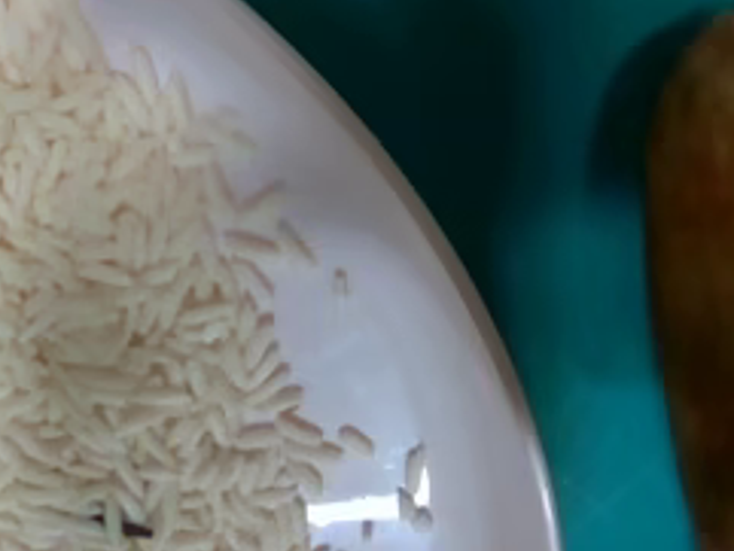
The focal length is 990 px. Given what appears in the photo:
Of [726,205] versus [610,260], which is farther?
[610,260]

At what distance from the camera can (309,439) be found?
11.6 centimetres

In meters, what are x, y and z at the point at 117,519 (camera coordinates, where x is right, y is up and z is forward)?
(-0.030, -0.029, 0.119)

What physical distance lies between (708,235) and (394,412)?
45 millimetres

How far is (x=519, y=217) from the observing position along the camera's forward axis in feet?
0.364

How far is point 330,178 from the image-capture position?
0.105 metres

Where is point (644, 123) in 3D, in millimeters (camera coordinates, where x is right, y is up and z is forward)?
(30, 16, 107)

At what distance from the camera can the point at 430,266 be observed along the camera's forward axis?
0.105 meters

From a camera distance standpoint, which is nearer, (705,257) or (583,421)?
(705,257)

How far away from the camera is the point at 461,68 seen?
0.106m

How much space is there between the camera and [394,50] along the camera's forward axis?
0.347ft

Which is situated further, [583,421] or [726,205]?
[583,421]

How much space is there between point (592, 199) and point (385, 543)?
0.161 ft

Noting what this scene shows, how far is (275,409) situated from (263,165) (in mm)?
29

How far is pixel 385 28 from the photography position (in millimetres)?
105

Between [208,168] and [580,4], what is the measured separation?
43 millimetres

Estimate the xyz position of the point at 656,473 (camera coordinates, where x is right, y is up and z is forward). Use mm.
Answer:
(36, -25, 122)

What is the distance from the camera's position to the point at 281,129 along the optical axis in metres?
0.104

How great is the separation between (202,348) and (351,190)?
0.026 metres

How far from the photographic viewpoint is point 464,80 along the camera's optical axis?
0.106 meters
